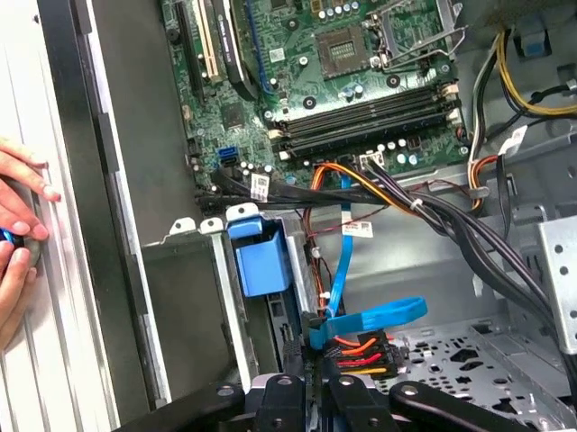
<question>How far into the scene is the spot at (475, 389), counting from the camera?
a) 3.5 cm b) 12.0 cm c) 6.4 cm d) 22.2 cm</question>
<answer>d)</answer>
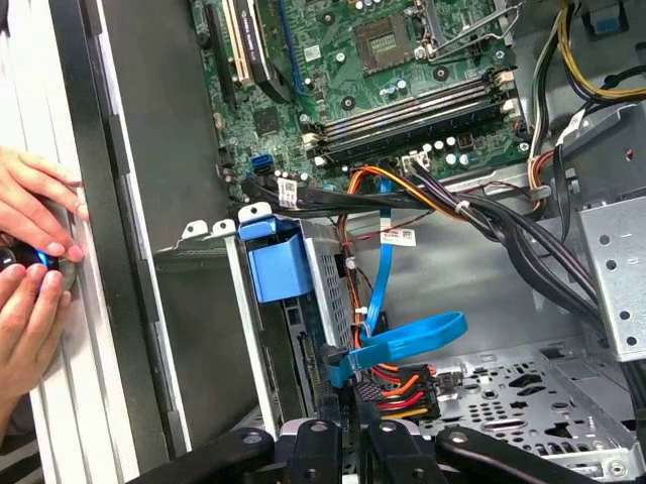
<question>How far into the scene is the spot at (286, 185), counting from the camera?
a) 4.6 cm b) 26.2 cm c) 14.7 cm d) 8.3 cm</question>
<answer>b)</answer>
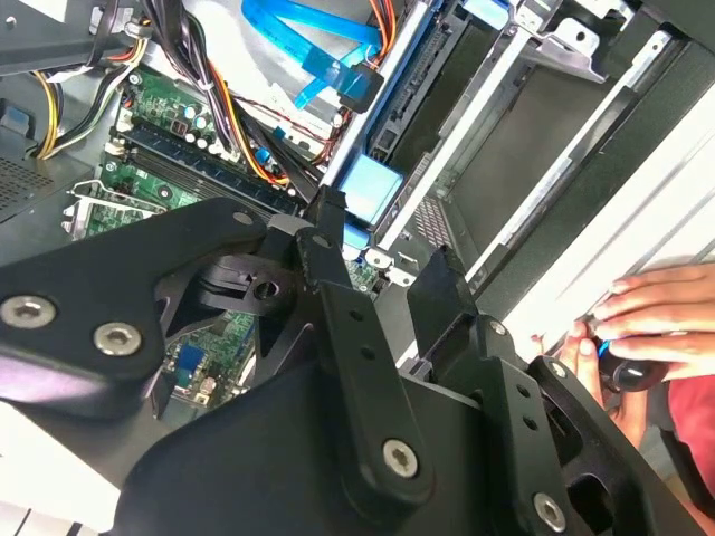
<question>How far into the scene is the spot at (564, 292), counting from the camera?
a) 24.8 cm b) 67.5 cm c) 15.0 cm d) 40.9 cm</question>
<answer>d)</answer>
